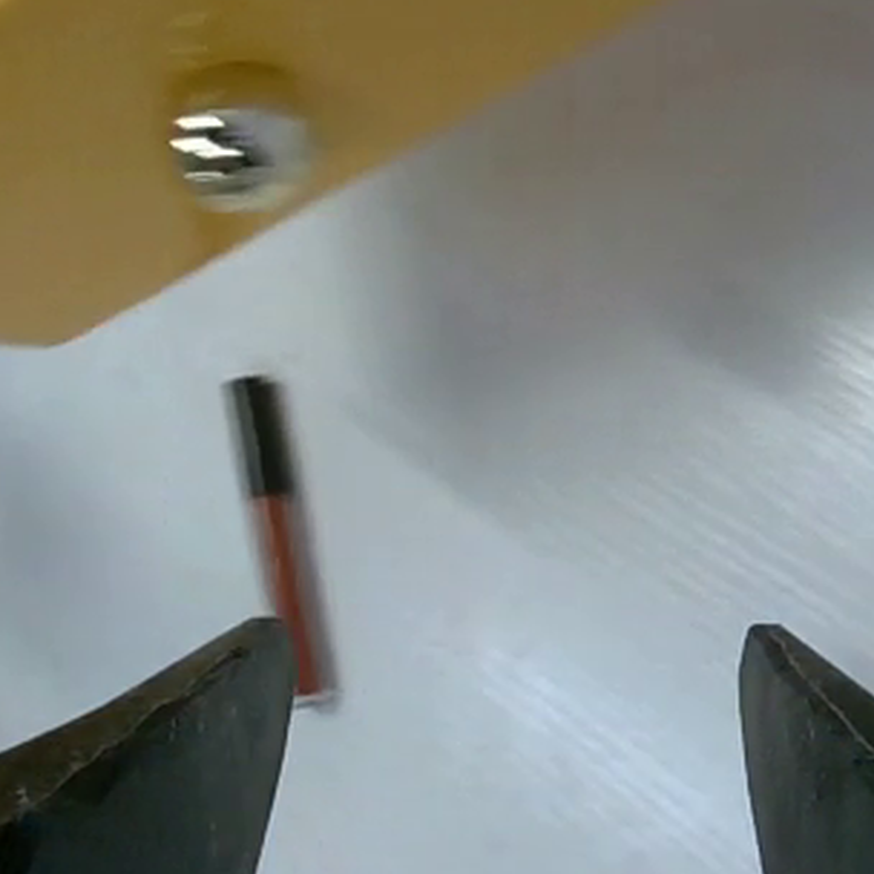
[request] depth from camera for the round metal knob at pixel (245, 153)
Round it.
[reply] 17 centimetres
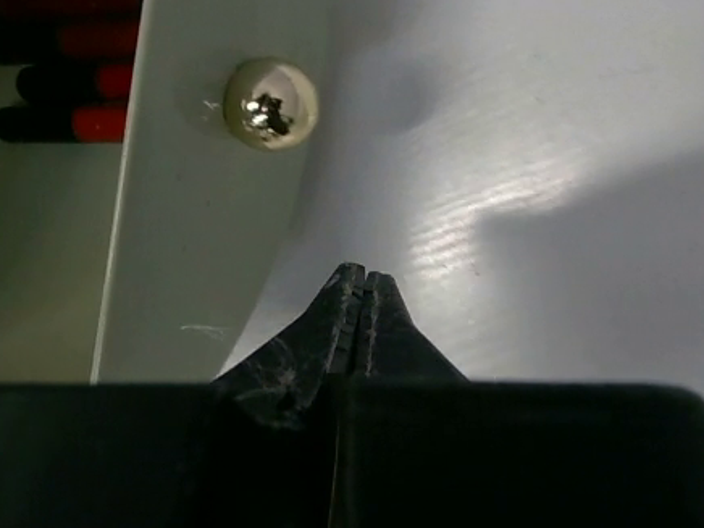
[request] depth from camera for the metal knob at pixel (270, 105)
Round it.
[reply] 15 centimetres
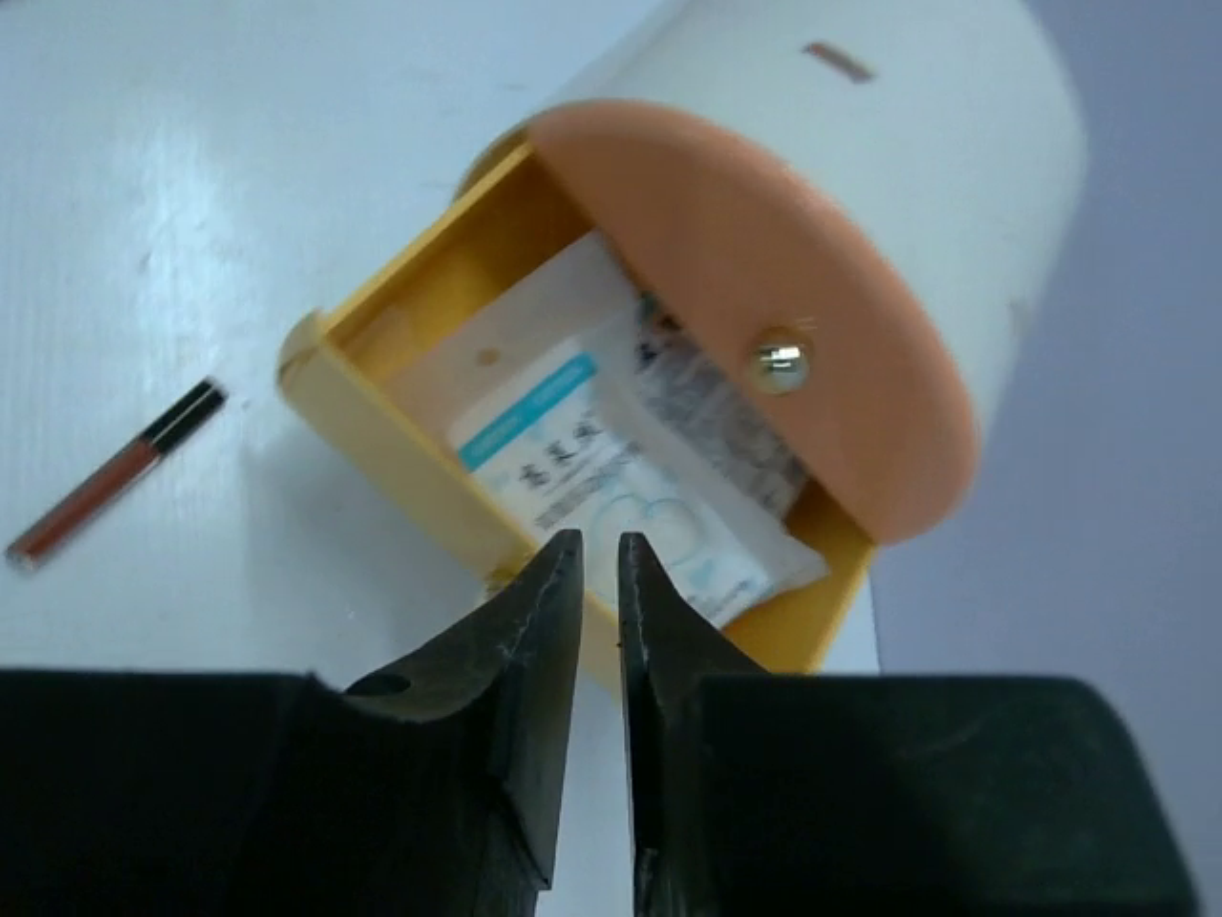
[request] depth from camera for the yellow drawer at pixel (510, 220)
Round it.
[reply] 30 centimetres
